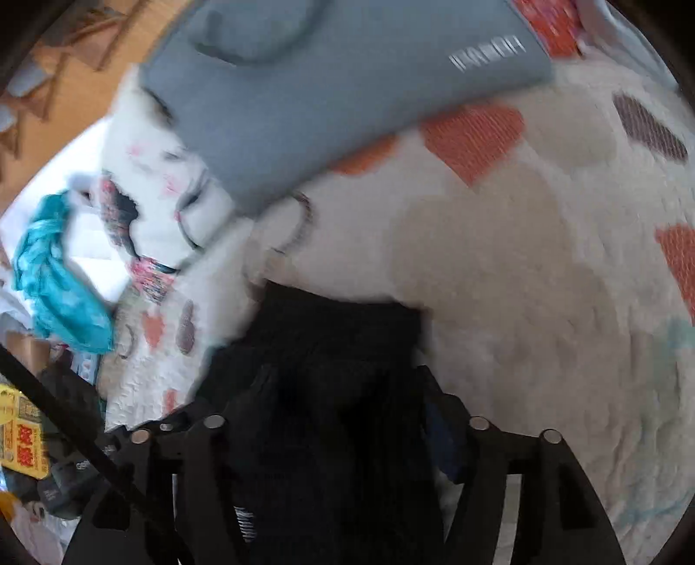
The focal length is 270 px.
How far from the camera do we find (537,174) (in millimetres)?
113

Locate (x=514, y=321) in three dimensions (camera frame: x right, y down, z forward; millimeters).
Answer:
(78, 10, 104)

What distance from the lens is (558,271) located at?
96 mm

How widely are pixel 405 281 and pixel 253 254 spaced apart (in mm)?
182

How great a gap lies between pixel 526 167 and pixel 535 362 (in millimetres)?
113

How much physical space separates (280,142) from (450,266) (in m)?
0.203

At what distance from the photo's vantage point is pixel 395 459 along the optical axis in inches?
3.99

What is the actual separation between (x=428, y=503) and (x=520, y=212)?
0.151 metres

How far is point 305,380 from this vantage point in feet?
0.437

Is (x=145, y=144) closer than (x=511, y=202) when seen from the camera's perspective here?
No

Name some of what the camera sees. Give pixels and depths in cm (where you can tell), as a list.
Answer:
- teal cloth [57,283]
- pants [339,347]: 14.0 cm

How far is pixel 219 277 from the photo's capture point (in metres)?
0.309

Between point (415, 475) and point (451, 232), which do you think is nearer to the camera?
point (415, 475)

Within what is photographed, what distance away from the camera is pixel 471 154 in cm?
14.5

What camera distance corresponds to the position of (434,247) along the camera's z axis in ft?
0.467

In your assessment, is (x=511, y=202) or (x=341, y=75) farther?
(x=341, y=75)

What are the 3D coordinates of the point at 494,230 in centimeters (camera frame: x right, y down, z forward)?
(8.0, -3.7, 12.3)

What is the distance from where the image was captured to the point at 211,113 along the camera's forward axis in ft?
0.696
